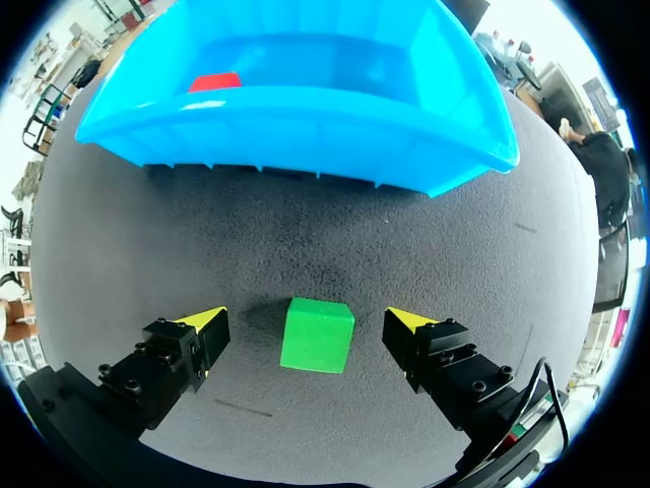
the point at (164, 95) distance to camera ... 11.8 centimeters
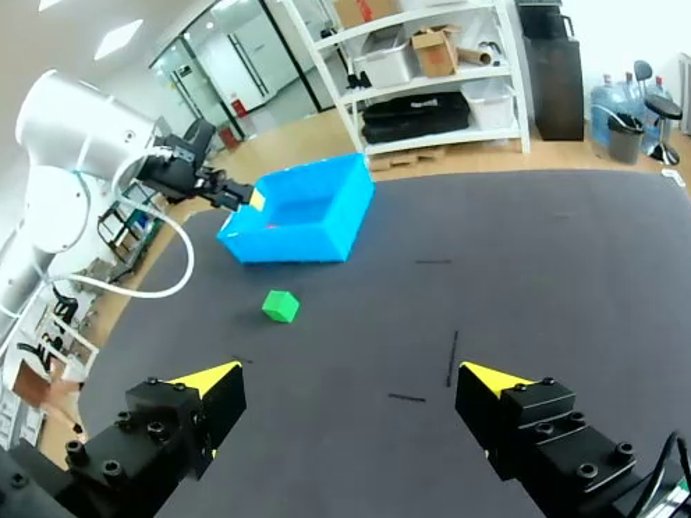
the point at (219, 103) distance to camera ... 364.1 centimeters
